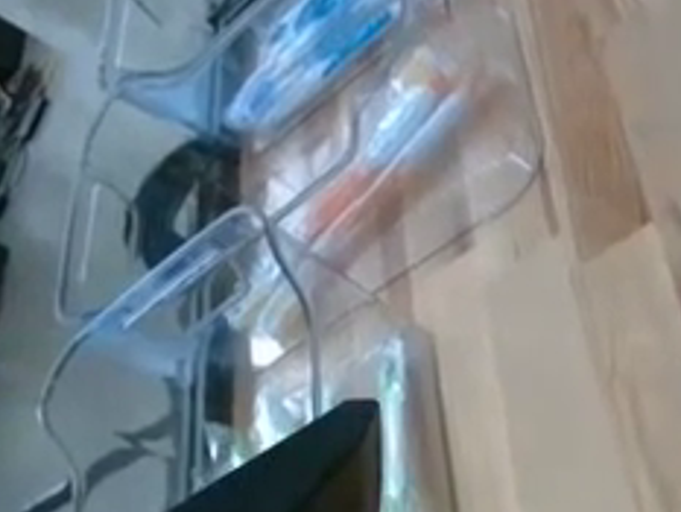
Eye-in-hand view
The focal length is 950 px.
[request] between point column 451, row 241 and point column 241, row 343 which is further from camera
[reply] point column 241, row 343
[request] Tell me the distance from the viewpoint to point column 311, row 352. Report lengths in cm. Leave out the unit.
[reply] 51.9
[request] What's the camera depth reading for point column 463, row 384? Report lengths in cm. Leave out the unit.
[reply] 42.6
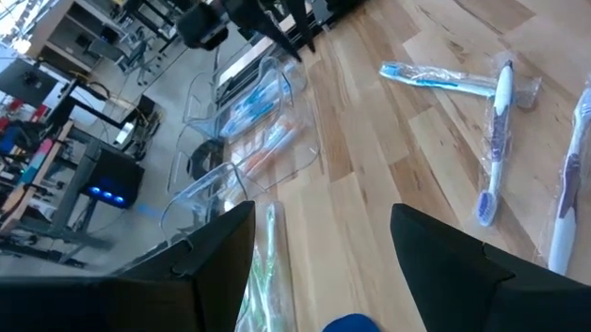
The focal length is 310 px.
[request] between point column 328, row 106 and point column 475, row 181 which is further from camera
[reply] point column 328, row 106
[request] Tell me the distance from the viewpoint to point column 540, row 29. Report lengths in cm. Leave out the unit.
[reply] 33.4
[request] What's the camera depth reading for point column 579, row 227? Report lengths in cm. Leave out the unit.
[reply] 23.6
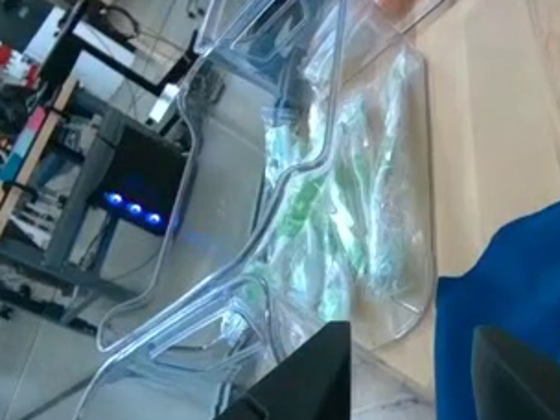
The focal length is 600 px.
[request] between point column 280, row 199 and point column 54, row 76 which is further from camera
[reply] point column 54, row 76
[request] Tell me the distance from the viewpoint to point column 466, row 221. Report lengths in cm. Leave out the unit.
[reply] 30.2
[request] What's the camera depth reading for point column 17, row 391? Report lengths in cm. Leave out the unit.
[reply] 443.6
